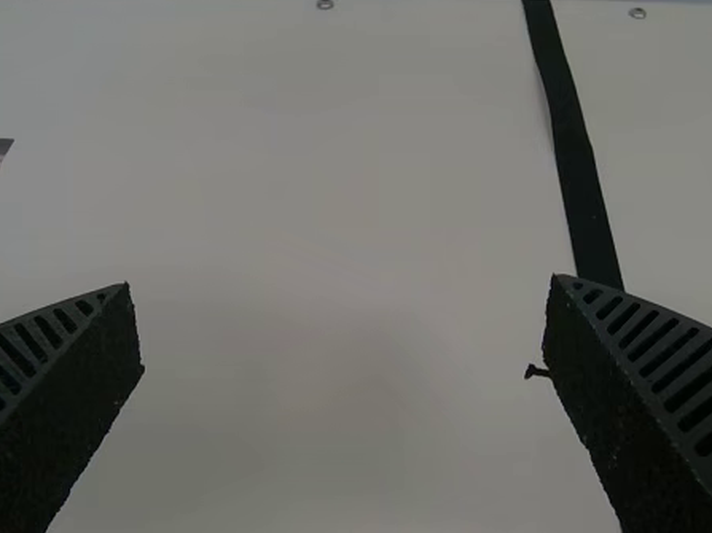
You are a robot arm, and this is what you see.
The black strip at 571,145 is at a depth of 40.9 cm.
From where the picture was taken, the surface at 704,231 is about 36.0 cm away.
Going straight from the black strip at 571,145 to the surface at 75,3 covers 42.3 cm.
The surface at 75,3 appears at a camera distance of 54.4 cm.
